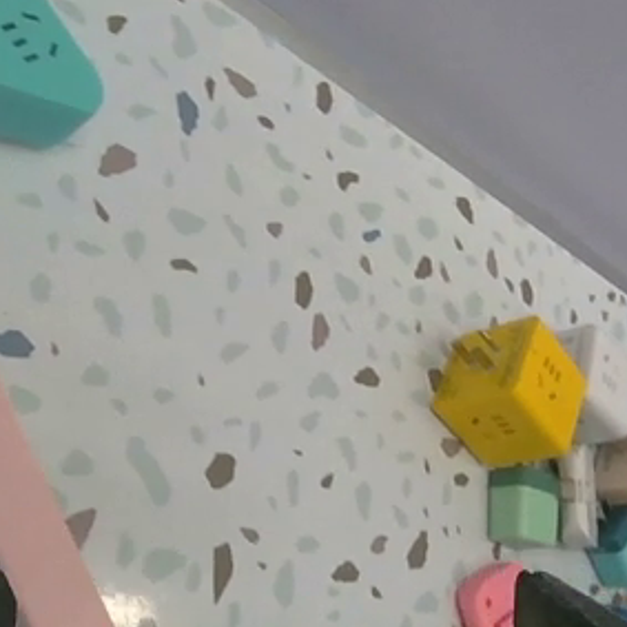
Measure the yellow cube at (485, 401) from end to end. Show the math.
True span: about 9.0 cm
Edges: (434, 414), (582, 377)
Apparent span = sqrt((582 - 434)^2 + (414 - 377)^2) = 153 px
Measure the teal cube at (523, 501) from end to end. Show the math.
True span: about 4.9 cm
Edges: (523, 466), (523, 548)
Apparent span = 548 - 466 = 82 px
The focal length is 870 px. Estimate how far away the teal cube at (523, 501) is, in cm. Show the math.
Distance = focal length * true span / apparent span = 870 * 4.9 / 82 = 52.0 cm
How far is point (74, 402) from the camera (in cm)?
35.0
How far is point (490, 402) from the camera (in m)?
0.477
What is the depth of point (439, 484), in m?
0.501
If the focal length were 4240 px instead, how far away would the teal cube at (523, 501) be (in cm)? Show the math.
Distance = focal length * true span / apparent span = 4240 * 4.9 / 82 = 253.4 cm
